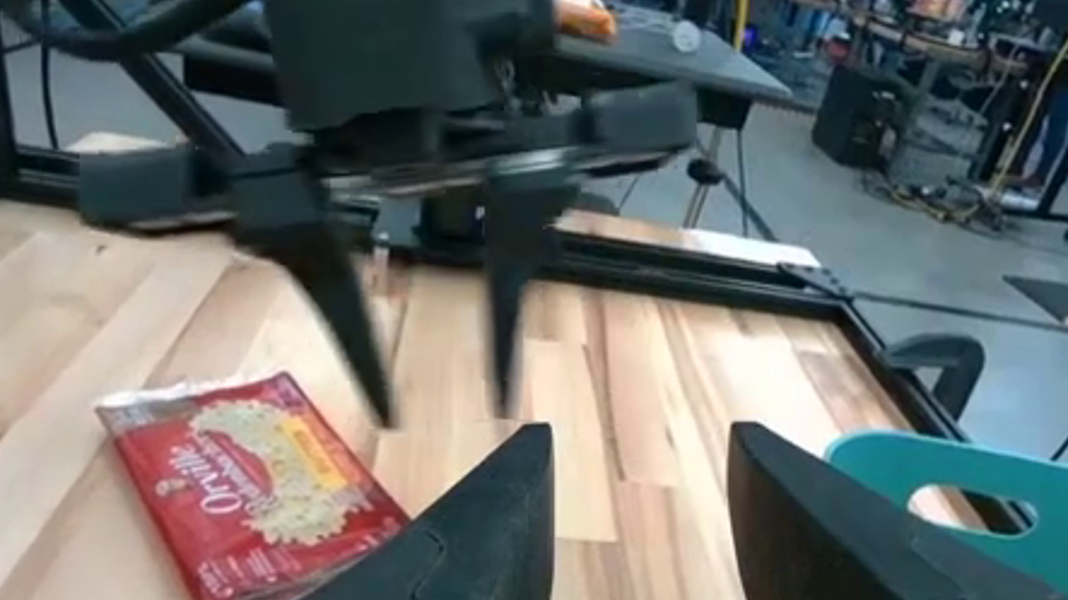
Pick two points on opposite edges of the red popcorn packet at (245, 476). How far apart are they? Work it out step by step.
Actual span ≈ 10.1 cm
Edge pixels: (156, 523), (334, 431)
Span in pixels = sqrt((334 - 156)^2 + (523 - 431)^2) = 200 px
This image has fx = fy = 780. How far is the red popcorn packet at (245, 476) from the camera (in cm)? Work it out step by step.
Depth = focal length * actual span / span in pixels = 780 * 10.1 / 200 = 39.4 cm
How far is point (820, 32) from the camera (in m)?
5.149
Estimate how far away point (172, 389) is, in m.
0.447
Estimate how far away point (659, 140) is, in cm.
24.2
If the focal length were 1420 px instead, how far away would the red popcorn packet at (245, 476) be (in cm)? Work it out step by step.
Depth = focal length * actual span / span in pixels = 1420 * 10.1 / 200 = 71.7 cm
